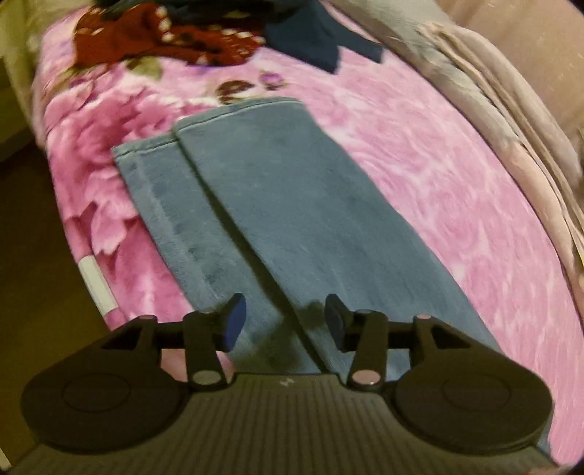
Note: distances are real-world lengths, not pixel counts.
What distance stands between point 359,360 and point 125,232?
0.191m

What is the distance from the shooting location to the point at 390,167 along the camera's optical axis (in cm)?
31.4

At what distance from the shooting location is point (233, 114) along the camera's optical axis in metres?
0.262

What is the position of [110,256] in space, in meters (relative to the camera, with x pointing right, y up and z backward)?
(-0.135, -0.017, -0.177)

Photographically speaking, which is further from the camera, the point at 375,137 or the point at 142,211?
the point at 375,137

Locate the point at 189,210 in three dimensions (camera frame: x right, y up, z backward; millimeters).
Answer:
(-77, 18, -205)

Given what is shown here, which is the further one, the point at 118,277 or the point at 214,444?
the point at 118,277

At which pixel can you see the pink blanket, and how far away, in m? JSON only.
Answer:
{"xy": [420, 154], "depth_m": 0.355}

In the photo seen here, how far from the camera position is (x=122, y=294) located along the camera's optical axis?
0.169 meters

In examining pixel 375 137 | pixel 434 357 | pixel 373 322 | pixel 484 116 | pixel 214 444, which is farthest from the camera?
pixel 484 116

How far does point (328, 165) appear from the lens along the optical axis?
27.2 centimetres

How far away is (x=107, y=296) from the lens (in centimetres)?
16.6

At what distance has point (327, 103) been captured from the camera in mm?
332

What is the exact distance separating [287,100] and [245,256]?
20.1cm

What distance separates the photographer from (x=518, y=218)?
0.409 metres

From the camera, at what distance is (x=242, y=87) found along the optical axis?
0.297 metres

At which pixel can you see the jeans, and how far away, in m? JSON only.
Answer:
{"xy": [292, 204], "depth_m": 0.235}

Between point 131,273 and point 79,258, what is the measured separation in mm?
51

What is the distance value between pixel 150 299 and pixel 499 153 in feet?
2.301
